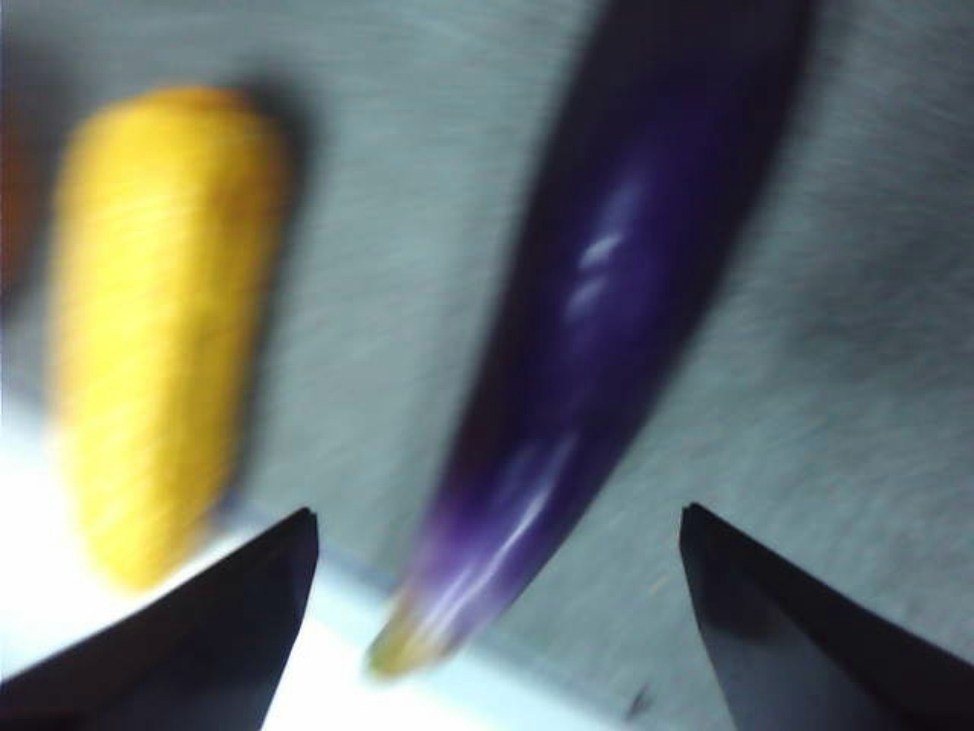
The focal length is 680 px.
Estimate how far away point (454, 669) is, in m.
0.212
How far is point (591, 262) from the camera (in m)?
0.152
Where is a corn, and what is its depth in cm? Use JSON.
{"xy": [174, 175], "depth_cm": 16.7}
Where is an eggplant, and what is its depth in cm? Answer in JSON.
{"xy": [664, 140], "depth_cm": 14.6}
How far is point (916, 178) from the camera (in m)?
0.161
